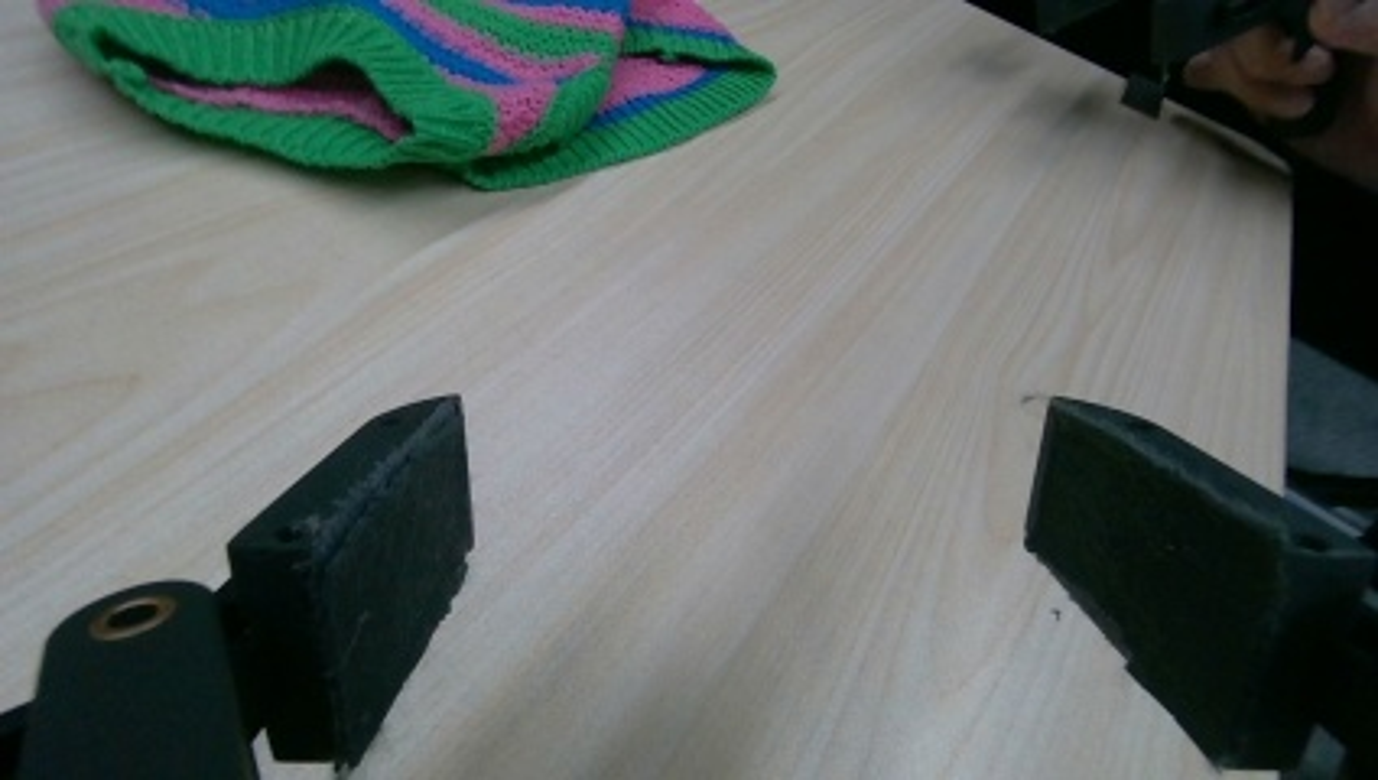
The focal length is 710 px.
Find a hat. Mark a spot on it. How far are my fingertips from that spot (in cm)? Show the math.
Where the fingertips would meet: pixel (749, 437), depth: about 11.4 cm
Hat: pixel (420, 82), depth: about 19.7 cm
Ahead = object depth - fingertip depth = 19.7 - 11.4 = 8.3 cm
Right of the fingertips: about -8.5 cm
Down from the fingertips: about -9.4 cm
Straight-line distance = sqrt(ahead^2 + right^2 + down^2) = sqrt(8.3^2 + (-8.5)^2 + (-9.4)^2) = 15.1 cm
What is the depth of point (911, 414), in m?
0.190
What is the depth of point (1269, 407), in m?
0.228
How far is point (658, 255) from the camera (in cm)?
20.7
